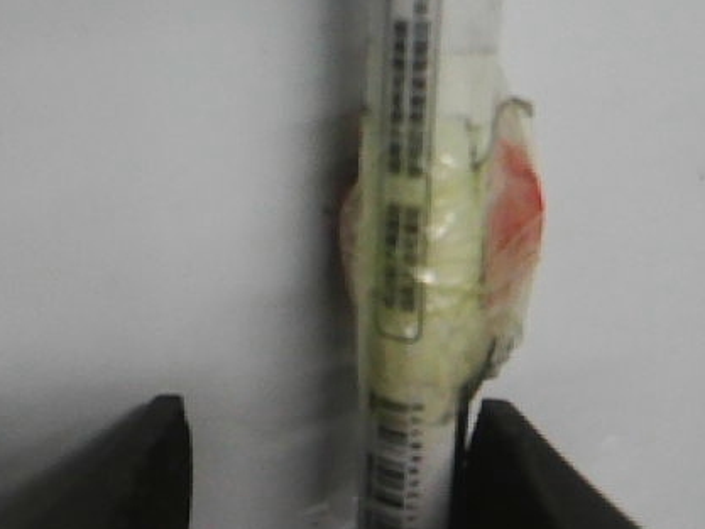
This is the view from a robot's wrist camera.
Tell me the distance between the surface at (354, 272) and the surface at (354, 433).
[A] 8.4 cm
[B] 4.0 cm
B
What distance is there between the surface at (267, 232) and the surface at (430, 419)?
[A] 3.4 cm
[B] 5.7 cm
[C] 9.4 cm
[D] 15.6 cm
A
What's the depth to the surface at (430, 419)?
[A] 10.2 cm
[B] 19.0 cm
A
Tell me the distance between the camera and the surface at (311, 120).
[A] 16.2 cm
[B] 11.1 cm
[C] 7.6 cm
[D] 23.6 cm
B
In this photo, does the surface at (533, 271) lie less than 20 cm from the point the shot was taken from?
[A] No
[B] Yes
B
